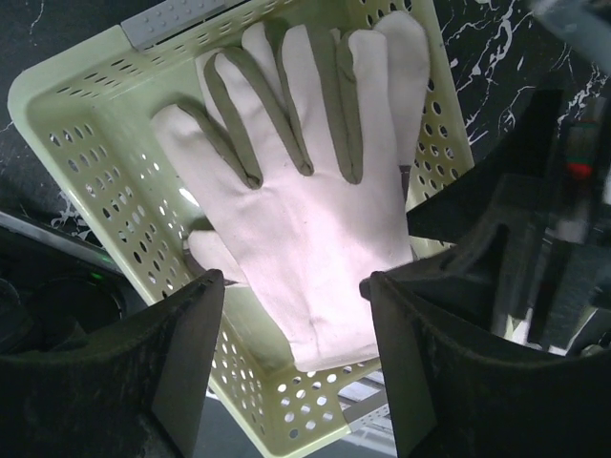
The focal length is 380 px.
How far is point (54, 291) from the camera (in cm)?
24.6
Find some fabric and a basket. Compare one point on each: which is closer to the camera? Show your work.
Fabric: pixel (304, 234), depth: about 26.2 cm
Basket: pixel (81, 107), depth: about 21.6 cm
Depths: 21.6 < 26.2
Answer: basket
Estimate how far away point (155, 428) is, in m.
0.08
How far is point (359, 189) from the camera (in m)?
0.24
